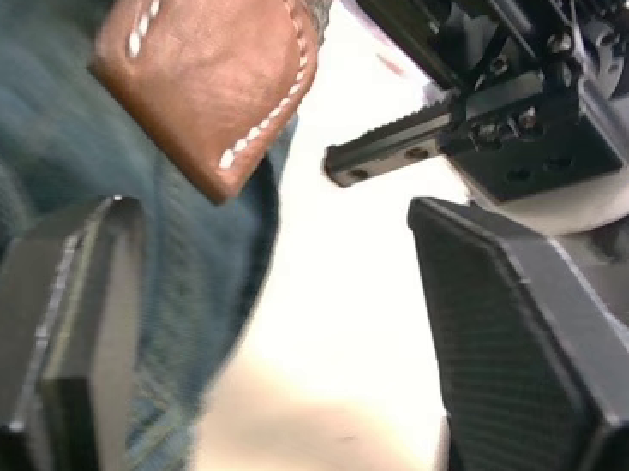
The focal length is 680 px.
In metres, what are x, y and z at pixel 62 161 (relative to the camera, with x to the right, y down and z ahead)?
(-0.065, -0.019, 0.168)

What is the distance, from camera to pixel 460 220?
8.6 cm

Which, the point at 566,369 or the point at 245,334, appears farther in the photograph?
the point at 245,334

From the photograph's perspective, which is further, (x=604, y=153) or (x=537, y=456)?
(x=604, y=153)

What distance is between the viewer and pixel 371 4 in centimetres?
15.9

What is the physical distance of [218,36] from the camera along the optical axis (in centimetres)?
10.5

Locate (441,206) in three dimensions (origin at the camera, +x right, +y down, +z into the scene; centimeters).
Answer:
(1.7, -0.4, 9.3)

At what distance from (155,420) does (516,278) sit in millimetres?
117

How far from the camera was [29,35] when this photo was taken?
182 mm

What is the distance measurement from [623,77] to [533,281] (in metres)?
0.112

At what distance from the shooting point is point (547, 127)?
0.151m

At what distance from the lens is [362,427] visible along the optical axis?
9.72 inches

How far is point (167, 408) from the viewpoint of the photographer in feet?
0.555

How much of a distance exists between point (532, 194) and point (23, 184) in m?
0.124

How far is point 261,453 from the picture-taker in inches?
7.88

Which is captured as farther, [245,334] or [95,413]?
[245,334]

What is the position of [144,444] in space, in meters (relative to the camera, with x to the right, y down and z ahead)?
(-0.040, 0.049, 0.158)

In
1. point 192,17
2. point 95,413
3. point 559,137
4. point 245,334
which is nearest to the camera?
point 95,413

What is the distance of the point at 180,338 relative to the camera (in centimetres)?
18.3

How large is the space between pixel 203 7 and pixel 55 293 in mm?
58

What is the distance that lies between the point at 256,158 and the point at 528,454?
63mm

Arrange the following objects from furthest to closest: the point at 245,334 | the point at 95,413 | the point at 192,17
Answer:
the point at 245,334, the point at 192,17, the point at 95,413
